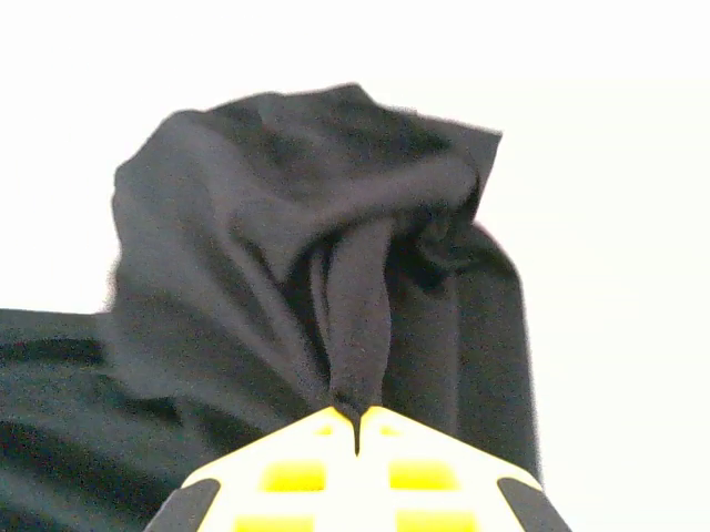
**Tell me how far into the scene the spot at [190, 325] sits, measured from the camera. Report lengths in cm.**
18.9 centimeters

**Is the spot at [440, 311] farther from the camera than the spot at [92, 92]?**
No

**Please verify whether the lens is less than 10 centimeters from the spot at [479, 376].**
No

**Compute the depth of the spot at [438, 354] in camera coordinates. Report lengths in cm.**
18.7 centimeters

